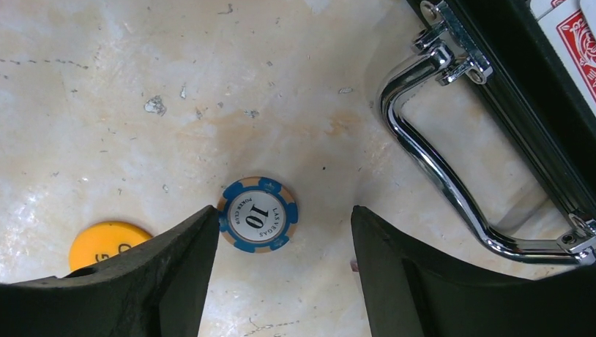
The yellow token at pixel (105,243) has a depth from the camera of 156 mm.
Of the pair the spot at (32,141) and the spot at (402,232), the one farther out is the spot at (32,141).
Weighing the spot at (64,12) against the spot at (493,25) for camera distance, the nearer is the spot at (493,25).
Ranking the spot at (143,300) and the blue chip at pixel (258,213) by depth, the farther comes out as the blue chip at pixel (258,213).
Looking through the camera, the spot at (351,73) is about 138 mm away.
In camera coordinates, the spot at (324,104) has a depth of 141 mm.
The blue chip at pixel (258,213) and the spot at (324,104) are 61 mm apart.
